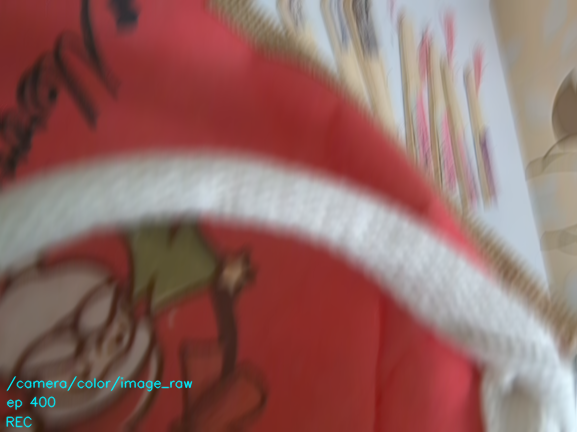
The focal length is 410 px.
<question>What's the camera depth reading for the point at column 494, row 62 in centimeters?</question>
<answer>69.9</answer>
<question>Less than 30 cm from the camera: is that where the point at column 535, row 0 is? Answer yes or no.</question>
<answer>no</answer>
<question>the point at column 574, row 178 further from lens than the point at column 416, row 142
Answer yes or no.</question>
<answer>yes</answer>
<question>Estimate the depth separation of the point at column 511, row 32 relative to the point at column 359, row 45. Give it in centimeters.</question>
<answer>26.8</answer>
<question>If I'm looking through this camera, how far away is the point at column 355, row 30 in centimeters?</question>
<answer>49.2</answer>
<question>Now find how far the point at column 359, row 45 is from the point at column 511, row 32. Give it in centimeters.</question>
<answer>47.0</answer>
